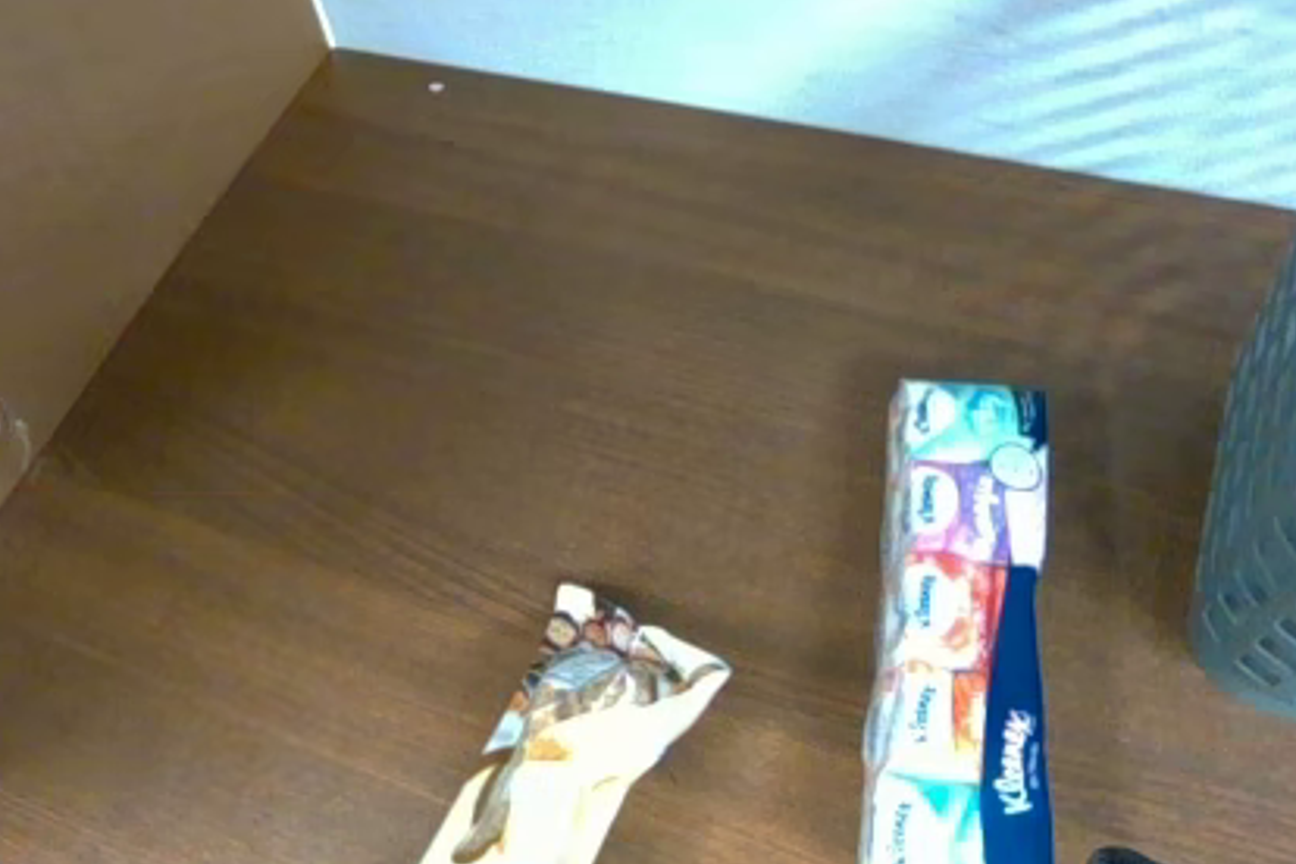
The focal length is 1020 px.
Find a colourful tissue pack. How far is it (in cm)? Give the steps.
Location: (953, 821)
Opposite edges: (878, 655), (1037, 655)
Size in pixels = 1037 − 878 = 159 px
True size ≈ 6.9 cm
Distance from the camera = focal length × true size ÷ size in pixels = 1020 × 6.9 ÷ 159 = 44.3 cm
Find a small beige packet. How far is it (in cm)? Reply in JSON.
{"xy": [621, 684], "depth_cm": 48.1}
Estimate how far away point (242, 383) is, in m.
0.673
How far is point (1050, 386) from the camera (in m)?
0.588
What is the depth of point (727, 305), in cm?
64.7
